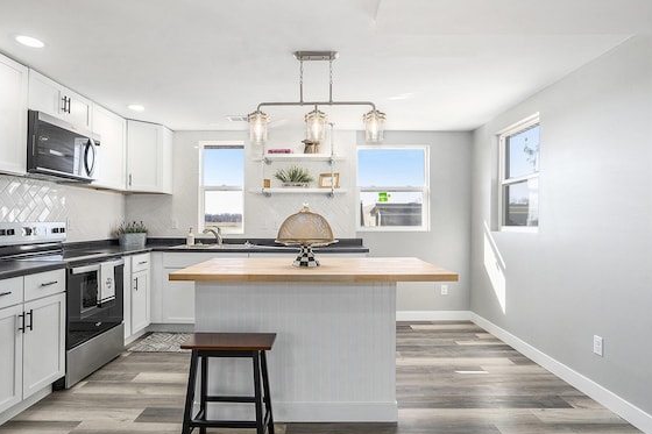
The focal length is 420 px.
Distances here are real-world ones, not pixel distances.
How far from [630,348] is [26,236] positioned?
4.32m

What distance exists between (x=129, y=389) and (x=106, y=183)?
84.8 inches

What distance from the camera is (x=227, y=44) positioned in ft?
9.01

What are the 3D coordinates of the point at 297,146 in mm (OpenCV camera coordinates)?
(-357, -878, 5193)

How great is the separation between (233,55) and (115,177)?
228 centimetres

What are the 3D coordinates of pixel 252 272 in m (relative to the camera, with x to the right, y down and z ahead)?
(-0.41, 0.31, 2.30)

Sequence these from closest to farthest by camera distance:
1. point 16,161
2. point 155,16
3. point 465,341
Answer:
point 155,16
point 16,161
point 465,341

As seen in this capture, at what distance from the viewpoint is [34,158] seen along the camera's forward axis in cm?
302

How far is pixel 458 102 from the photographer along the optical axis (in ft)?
13.3

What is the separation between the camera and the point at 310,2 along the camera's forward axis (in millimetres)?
2223

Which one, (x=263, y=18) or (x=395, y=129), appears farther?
(x=395, y=129)

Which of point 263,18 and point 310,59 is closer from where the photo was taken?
point 263,18

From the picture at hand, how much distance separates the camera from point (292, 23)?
2.46m

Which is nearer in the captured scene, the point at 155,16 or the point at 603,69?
the point at 155,16

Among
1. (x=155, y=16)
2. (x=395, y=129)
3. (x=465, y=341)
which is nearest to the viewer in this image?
(x=155, y=16)

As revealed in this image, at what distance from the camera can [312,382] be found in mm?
2505

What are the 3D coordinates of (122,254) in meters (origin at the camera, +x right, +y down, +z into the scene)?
(-1.89, 0.35, 3.85)

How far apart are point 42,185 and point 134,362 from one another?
1761 mm

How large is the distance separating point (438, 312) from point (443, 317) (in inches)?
3.2

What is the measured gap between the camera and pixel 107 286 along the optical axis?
3488mm

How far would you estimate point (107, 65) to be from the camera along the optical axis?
3.08m

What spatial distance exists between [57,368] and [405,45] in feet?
10.6

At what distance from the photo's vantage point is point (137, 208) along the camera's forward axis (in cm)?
515
